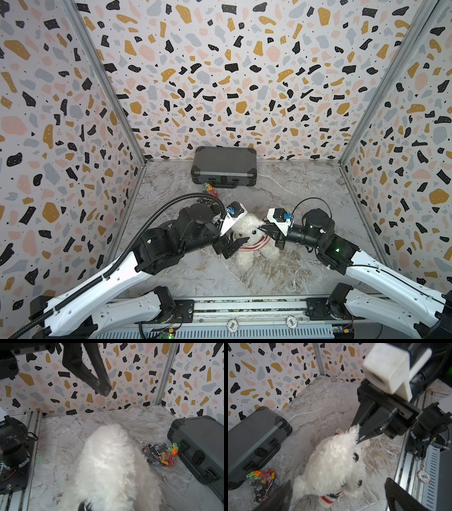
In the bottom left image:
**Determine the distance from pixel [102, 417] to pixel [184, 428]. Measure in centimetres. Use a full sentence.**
In the real scene, pixel [102, 417] and pixel [184, 428] are separated by 38.3 cm, point to point.

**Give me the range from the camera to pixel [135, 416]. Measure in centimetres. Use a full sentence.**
The distance from the camera to pixel [135, 416] is 70.2 cm.

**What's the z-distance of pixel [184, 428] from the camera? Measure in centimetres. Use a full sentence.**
Pixel [184, 428] sits 47.0 cm from the camera.

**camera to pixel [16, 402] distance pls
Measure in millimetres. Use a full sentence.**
The camera is separated from pixel [16, 402] by 624 mm.

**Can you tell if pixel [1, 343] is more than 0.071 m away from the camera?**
Yes.

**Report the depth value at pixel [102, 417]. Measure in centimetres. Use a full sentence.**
The distance between the lens and pixel [102, 417] is 66.4 cm.

